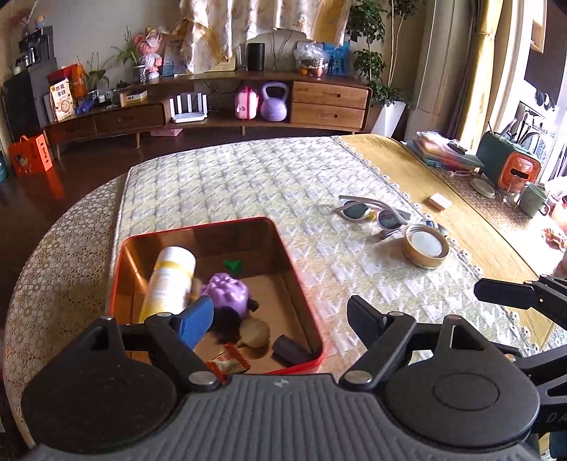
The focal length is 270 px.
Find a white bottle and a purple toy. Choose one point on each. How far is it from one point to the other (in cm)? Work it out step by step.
White bottle: at (174, 269), depth ≈ 25.6 cm
Purple toy: at (227, 292), depth ≈ 23.9 cm
Difference in the image plane ≈ 6.2 cm
Depth difference = 25.6 - 23.9 = 1.7 cm
Distance = sqrt(difference in the image plane^2 + depth difference^2) = sqrt(6.2^2 + 1.7^2) = 6.4 cm
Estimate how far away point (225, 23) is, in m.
1.267
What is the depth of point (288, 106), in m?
1.571
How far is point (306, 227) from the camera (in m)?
0.394
